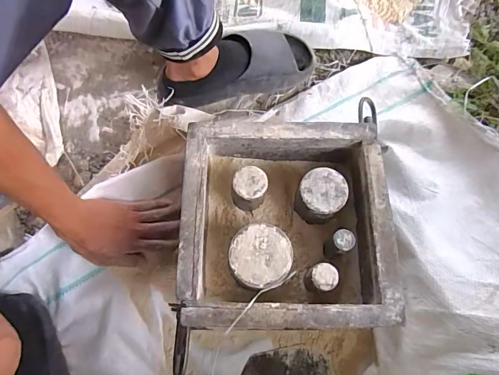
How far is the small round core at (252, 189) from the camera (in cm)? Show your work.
Edges: (249, 165), (249, 212)
Actual size ≈ 6.0 cm
Apparent size = 212 - 165 = 47 px
Focal length ≈ 380 px
Distance from the camera = focal length × actual size / apparent size = 380 × 6.0 / 47 = 48.5 cm
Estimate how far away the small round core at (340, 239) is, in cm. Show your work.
Edges: (324, 243), (356, 243)
Actual size ≈ 3.9 cm
Apparent size = 356 - 324 = 32 px
Distance from the camera = focal length × actual size / apparent size = 380 × 3.9 / 32 = 46.3 cm
